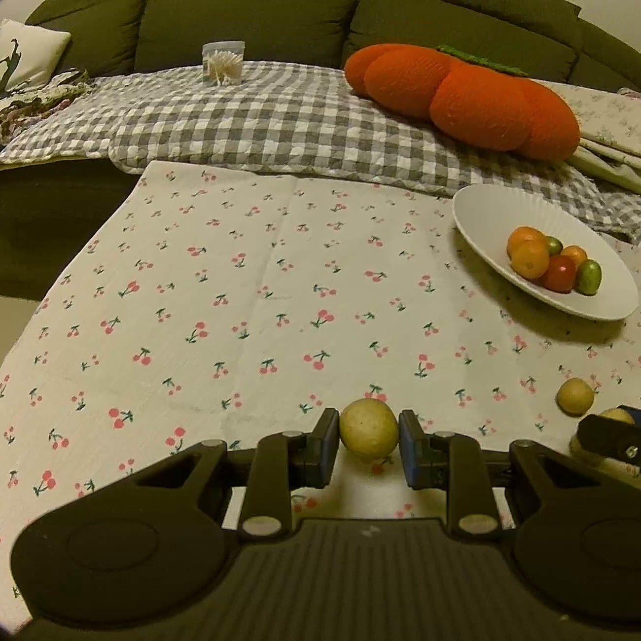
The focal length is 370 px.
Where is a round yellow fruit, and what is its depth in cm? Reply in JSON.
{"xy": [368, 429], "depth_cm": 13.9}
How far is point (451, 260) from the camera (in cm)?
32.6
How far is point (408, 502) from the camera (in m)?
0.179
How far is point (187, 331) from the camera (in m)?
0.225
